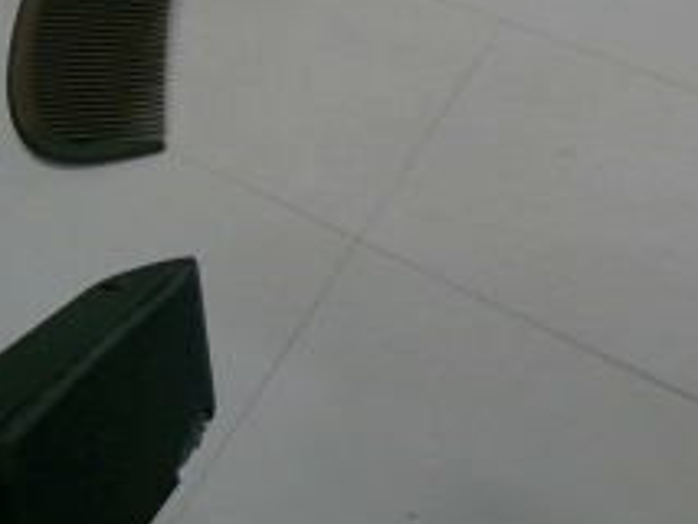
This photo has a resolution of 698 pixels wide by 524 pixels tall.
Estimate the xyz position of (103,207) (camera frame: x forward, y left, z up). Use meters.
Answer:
(0.233, 0.073, 0.017)

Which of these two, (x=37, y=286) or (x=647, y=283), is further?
(x=37, y=286)

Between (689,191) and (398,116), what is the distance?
0.092 meters

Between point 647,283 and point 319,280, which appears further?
point 319,280

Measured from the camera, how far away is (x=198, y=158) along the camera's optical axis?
234 mm

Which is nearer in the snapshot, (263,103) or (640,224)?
(640,224)

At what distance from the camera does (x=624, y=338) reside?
18.0 centimetres

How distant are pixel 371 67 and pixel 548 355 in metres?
0.113

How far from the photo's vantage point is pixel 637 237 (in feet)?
0.629

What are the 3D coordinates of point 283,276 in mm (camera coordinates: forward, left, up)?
(210, 18, -4)

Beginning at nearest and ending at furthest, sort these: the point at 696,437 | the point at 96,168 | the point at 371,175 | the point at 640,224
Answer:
the point at 696,437 < the point at 640,224 < the point at 371,175 < the point at 96,168

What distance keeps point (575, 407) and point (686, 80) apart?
0.112 metres

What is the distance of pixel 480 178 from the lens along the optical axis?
0.689ft

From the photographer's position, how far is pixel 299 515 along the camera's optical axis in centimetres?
18.1

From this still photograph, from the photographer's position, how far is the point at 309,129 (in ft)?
0.756

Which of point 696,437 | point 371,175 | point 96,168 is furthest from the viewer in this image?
point 96,168

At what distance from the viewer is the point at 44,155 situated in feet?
0.802

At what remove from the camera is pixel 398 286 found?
20.1 centimetres

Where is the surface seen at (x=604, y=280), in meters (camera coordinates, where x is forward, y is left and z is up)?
(0.189, -0.071, -0.005)

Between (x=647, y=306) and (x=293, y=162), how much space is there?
0.114 meters

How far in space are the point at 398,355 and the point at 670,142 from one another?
104mm

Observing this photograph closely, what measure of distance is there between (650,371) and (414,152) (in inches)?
3.76

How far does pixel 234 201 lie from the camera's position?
0.224m
